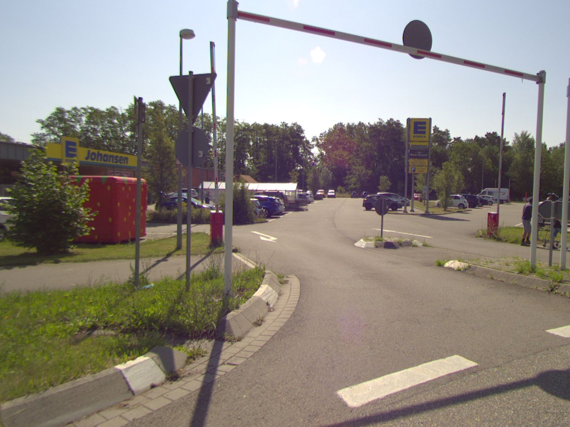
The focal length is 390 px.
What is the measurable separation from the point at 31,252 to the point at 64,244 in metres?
1.82

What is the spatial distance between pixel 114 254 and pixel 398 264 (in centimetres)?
694

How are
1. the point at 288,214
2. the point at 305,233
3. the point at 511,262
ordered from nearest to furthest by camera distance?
the point at 511,262 < the point at 305,233 < the point at 288,214

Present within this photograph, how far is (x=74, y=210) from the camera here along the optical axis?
11.0 meters

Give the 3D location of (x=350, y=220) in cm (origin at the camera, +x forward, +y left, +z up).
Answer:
(2632, -445, -45)

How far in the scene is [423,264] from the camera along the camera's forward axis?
8958 millimetres

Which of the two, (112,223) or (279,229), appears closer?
(112,223)

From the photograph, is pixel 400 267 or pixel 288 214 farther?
pixel 288 214

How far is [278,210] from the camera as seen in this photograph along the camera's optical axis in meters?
29.9

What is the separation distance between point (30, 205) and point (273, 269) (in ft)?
21.5

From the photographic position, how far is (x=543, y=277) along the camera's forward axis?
6.81 metres

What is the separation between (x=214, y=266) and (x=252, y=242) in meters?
4.89

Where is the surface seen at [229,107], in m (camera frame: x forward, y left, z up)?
(5.34, 0.74, 1.38)

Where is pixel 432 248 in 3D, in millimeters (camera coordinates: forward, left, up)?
(12115, -4647, -1077)

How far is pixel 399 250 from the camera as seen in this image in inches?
459

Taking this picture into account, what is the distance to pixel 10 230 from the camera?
10.1 m

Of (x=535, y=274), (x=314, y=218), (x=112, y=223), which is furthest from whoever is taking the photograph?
(x=314, y=218)

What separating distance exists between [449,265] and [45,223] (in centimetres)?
994

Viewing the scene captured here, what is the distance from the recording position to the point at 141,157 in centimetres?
620

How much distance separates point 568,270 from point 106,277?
354 inches

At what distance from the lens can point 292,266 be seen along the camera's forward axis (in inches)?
337

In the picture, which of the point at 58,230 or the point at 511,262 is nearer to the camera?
the point at 511,262

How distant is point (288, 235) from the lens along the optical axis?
16.1 metres
